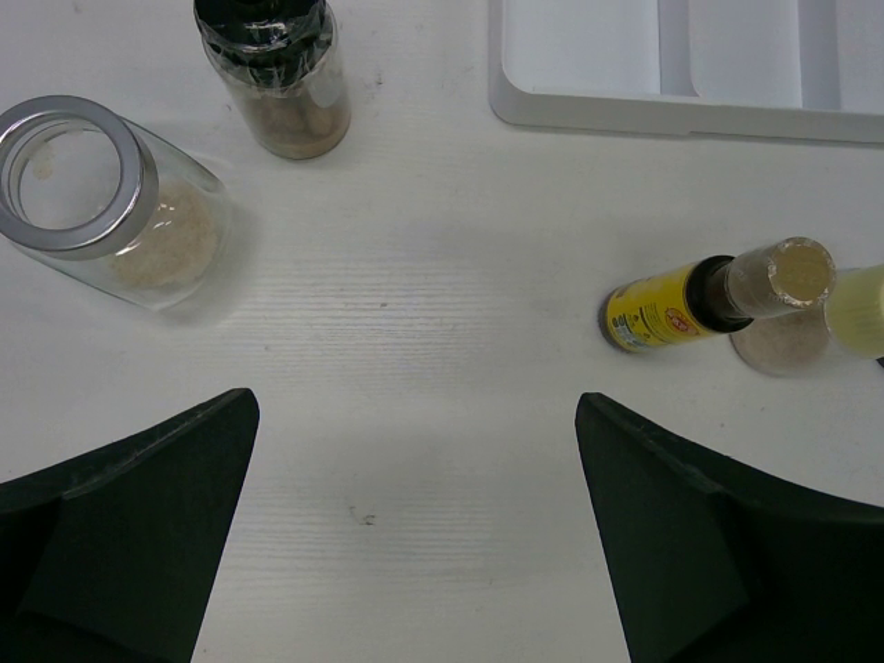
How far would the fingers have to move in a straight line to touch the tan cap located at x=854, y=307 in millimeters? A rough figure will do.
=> From the fingertips, the distance to the tan cap located at x=854, y=307 comes to 241 millimetres.
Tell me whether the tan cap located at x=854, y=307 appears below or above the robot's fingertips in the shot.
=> The tan cap located at x=854, y=307 appears above the robot's fingertips in the shot.
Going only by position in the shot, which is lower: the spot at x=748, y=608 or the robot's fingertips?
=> The spot at x=748, y=608 is lower in the shot.
